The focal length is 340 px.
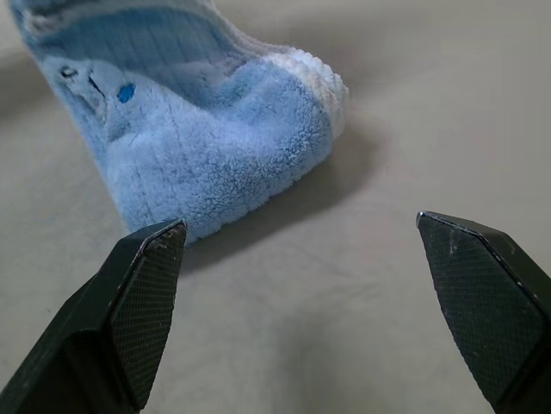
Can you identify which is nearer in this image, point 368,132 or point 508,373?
point 508,373

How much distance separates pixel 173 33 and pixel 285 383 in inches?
6.62

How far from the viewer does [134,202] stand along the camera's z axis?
135 mm

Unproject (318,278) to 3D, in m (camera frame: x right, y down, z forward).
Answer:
(0.020, 0.030, 0.142)

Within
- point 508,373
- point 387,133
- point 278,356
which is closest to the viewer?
point 508,373

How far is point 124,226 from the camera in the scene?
16.7cm

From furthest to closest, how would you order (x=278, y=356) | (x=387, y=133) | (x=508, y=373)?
(x=387, y=133) > (x=278, y=356) > (x=508, y=373)

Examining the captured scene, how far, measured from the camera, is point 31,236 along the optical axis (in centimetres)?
17.1

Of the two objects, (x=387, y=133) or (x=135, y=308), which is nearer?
(x=135, y=308)

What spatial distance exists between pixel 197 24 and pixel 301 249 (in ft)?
0.42

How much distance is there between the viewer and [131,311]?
0.213 ft

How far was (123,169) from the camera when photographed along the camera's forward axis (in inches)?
5.57

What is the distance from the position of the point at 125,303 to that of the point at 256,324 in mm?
79

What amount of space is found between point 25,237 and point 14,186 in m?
0.04

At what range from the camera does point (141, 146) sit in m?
0.14

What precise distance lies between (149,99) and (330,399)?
0.15m

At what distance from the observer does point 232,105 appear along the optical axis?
160 mm

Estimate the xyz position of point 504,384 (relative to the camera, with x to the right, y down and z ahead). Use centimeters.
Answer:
(4.6, 3.5, 6.6)

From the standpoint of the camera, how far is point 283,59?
0.15 metres

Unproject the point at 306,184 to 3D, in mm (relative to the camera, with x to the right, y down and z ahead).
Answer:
(17, -11, 168)

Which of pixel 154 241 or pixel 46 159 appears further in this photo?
pixel 46 159

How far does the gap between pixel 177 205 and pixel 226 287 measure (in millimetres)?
40

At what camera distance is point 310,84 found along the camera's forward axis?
13.8 cm
